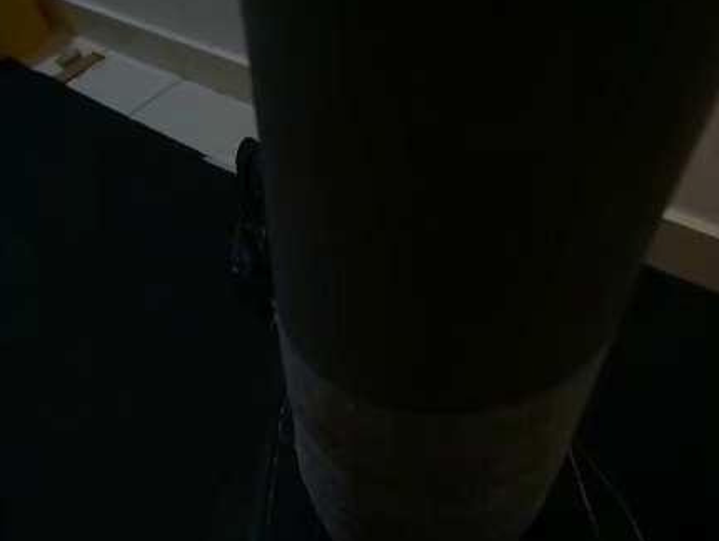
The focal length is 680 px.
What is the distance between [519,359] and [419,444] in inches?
0.44

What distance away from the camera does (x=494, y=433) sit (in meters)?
0.058

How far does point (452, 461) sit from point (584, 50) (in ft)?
0.111

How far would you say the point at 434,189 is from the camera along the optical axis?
51 mm

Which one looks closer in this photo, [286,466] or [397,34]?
[397,34]

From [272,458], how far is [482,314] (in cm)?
2.9

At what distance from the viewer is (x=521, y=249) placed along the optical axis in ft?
0.172

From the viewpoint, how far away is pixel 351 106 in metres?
0.049

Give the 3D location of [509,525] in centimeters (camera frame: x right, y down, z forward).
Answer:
(1.4, 2.4, 6.3)

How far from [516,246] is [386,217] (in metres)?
0.010

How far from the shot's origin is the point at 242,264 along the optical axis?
2.788 feet

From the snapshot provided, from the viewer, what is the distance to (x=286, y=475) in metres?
0.068

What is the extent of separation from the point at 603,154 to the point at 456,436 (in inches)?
1.01

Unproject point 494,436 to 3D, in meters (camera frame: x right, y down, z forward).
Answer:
(0.012, 0.014, 0.058)

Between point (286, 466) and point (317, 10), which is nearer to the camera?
point (317, 10)

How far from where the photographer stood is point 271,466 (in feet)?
0.229

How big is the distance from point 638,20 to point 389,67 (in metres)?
0.016

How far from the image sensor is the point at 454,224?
52mm

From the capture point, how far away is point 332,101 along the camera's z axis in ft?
0.164

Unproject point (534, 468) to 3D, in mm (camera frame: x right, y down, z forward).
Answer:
(16, 18, 60)
